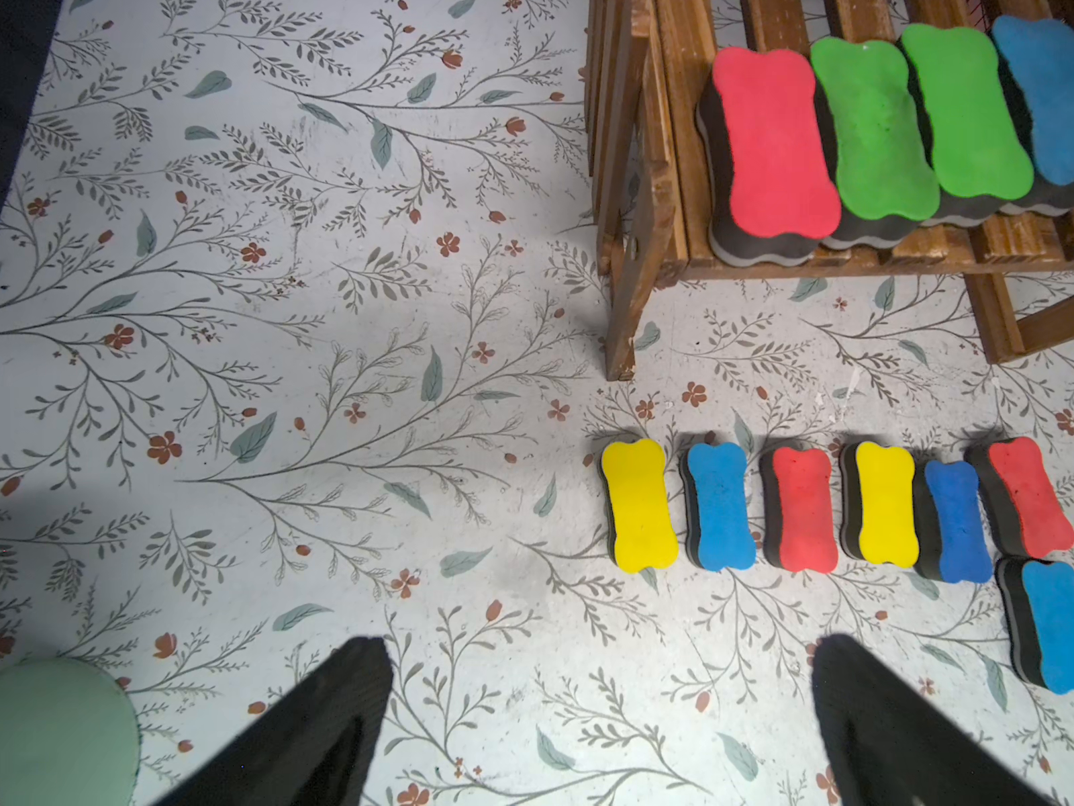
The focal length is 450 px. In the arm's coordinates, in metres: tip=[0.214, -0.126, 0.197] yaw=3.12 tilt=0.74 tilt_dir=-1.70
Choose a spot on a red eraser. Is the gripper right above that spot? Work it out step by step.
Red eraser: at (772, 146)
Where the gripper would land: (564, 578)
Offset right in the image ≈ 0.060 m
Offset up in the image ≈ 0.138 m
Image right, in the arm's axes = (cos(yaw), sin(yaw)) = (cos(3.12), sin(3.12)) = (-1.000, 0.022)
Image up, in the arm's axes = (-sin(yaw), cos(yaw)) = (-0.022, -1.000)
Move = offset right × image right + offset up × image up = 0.060 × (-1.000, 0.022) + 0.138 × (-0.022, -1.000) = (-0.063, -0.137) m
New position = tip + move = (0.214, -0.126) + (-0.063, -0.137) = (0.151, -0.263) m
Length of the move = √((-0.063)² + (-0.137)²) = 0.151 m
Lined up (within 0.02 m)? 0.151 ≥ 0.02, so no
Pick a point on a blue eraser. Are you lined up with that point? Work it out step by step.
Blue eraser: at (1058, 104)
Where the gripper would land: (564, 578)
Offset right in the image ≈ 0.168 m
Offset up in the image ≈ 0.161 m
Image right, in the arm's axes = (cos(yaw), sin(yaw)) = (cos(3.12), sin(3.12)) = (-1.000, 0.022)
Image up, in the arm's axes = (-sin(yaw), cos(yaw)) = (-0.022, -1.000)
Move = offset right × image right + offset up × image up = 0.168 × (-1.000, 0.022) + 0.161 × (-0.022, -1.000) = (-0.172, -0.157) m
New position = tip + move = (0.214, -0.126) + (-0.172, -0.157) = (0.042, -0.283) m
Length of the move = √((-0.172)² + (-0.157)²) = 0.233 m
Lined up (within 0.02 m)? 0.233 ≥ 0.02, so no
